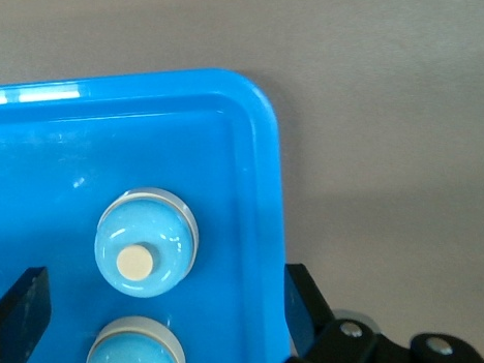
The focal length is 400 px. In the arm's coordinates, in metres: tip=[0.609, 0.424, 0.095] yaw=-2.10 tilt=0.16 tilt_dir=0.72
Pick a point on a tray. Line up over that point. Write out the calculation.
Tray: at (5, 176)
Where the gripper would land: (194, 214)
Offset right in the image ≈ -0.129 m
Offset up in the image ≈ 0.020 m
Image right, in the arm's axes = (cos(yaw), sin(yaw)) = (cos(-2.10), sin(-2.10)) = (-0.505, -0.863)
Image up, in the arm's axes = (-sin(yaw), cos(yaw)) = (0.863, -0.505)
Move = offset right × image right + offset up × image up = -0.129 × (-0.505, -0.863) + 0.020 × (0.863, -0.505) = (0.082, 0.101) m
Goal = tip + move = (0.609, 0.424) + (0.082, 0.101) = (0.691, 0.525) m
Distance to move = √(0.082² + 0.101²) = 0.130 m
Lined up to begin with (within 0.02 m)? 0.130 ≥ 0.02, so no
